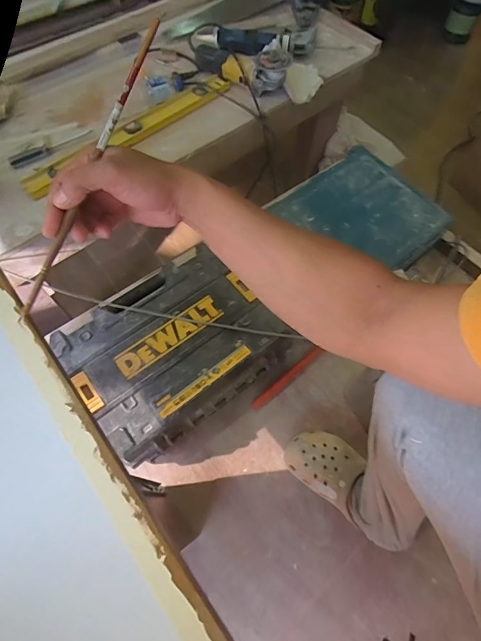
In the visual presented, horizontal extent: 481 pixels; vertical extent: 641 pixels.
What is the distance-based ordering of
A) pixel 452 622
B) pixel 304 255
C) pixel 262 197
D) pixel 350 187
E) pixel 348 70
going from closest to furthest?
pixel 304 255
pixel 452 622
pixel 350 187
pixel 348 70
pixel 262 197

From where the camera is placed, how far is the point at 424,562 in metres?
0.67

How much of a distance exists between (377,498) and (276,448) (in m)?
0.25

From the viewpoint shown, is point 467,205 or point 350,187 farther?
point 467,205

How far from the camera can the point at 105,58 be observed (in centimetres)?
101.1

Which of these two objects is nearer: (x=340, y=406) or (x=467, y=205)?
(x=340, y=406)

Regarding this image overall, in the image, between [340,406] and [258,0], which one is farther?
[258,0]

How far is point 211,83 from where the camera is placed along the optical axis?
1.00m

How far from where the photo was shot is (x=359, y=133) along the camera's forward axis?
1.42 meters

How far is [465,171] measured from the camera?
4.725 feet

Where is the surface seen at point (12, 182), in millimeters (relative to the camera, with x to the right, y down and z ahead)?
(-525, -319, 838)

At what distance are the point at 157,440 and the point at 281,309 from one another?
42.5 centimetres

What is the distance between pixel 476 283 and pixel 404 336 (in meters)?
0.06

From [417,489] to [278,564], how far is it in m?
0.42

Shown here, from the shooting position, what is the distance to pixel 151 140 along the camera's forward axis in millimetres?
907

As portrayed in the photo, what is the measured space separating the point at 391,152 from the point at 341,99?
44.0 cm

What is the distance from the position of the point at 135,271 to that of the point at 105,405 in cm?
79.1

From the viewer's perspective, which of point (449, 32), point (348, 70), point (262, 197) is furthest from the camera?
point (449, 32)

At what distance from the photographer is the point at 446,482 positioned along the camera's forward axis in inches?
13.40

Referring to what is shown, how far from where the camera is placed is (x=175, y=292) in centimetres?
80.4

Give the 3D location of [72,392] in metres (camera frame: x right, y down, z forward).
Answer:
(-0.150, 0.065, 0.325)

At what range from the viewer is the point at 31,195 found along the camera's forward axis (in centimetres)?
82.9

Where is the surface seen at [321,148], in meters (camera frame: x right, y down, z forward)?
(0.292, -0.618, 1.305)
